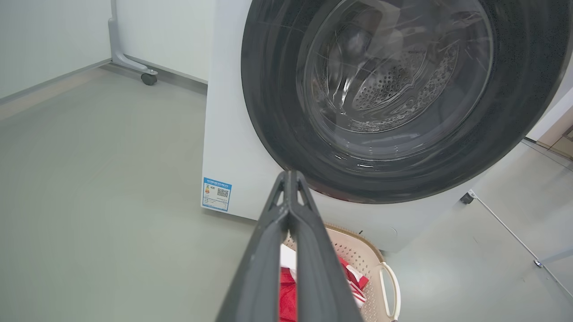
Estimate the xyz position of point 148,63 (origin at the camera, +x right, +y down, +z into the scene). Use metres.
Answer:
(-0.712, -0.548, 1.096)

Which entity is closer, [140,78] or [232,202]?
[232,202]

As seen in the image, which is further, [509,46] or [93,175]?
[93,175]

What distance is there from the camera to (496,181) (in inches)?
56.15

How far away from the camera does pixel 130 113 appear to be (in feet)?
2.734

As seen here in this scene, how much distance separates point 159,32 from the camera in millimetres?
1000

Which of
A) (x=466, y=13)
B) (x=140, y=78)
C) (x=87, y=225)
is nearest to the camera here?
(x=466, y=13)

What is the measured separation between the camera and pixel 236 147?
18.19 inches

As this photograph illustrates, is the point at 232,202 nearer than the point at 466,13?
No

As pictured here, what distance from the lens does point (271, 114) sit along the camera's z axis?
0.392m

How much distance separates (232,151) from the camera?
1.544ft

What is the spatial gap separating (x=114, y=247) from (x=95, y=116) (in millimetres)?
552

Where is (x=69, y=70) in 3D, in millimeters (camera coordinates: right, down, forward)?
(-864, -394, 816)

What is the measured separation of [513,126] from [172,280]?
2.400 feet

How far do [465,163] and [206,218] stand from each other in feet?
2.063

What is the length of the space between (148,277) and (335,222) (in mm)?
465

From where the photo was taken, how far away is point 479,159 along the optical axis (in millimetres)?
409

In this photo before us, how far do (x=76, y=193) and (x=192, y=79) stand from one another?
0.845 m

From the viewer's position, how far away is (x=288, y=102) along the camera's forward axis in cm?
38.9

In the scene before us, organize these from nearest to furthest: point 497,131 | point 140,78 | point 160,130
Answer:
point 497,131 → point 160,130 → point 140,78

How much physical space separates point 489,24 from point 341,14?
0.211 meters

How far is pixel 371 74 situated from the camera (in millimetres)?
396

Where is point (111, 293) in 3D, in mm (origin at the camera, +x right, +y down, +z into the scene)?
(-355, 250, 423)
